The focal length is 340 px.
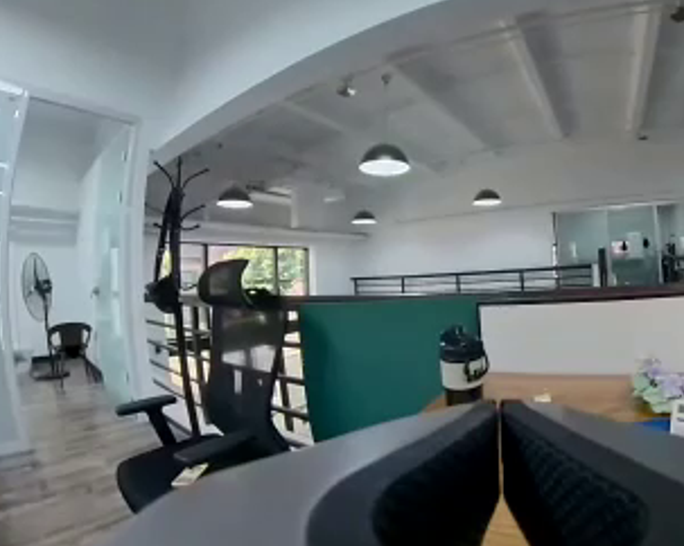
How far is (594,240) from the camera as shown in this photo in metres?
4.582

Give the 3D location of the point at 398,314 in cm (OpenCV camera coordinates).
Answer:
(17.5, 13.6, 110.5)

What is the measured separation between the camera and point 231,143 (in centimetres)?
562.1

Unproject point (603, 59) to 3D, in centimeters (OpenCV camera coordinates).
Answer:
(284.1, -257.1, 267.0)

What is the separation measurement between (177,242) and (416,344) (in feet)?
4.806

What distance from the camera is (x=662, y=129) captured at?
3.567 metres

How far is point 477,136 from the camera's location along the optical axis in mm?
4845

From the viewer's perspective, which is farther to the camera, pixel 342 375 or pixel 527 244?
pixel 527 244

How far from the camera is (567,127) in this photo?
171.38 inches

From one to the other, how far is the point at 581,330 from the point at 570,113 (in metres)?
5.038

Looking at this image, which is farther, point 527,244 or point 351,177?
point 351,177

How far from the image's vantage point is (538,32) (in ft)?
8.556

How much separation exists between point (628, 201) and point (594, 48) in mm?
2900

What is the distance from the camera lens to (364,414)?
119.0cm

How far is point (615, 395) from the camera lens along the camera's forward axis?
0.573 metres

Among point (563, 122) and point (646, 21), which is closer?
point (646, 21)

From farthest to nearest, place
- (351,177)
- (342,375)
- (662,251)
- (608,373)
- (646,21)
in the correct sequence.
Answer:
1. (351,177)
2. (662,251)
3. (646,21)
4. (342,375)
5. (608,373)

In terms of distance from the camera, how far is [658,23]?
66.71 inches

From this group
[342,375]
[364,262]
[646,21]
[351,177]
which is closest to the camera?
[342,375]

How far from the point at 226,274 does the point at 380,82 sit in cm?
350.3

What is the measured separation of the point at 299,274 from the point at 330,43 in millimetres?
5719

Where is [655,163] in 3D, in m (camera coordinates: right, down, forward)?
(5.013, -1.820, 3.754)

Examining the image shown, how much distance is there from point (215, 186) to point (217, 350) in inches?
192.44
